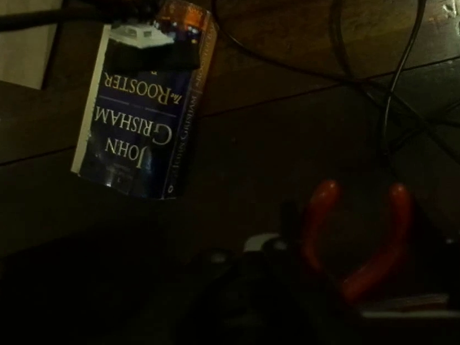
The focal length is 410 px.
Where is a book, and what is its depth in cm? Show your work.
Position in the image: (142, 103)
Opposite edges: (91, 83), (197, 107)
Apparent span = √((197 - 91)² + (107 - 83)²) = 109 px
Actual span ≈ 11.0 cm
Distance = focal length × actual span / apparent span = 410 × 11.0 / 109 = 41.4 cm
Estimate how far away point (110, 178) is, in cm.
40.3
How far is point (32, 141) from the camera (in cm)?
45.8
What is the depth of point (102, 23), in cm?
42.9
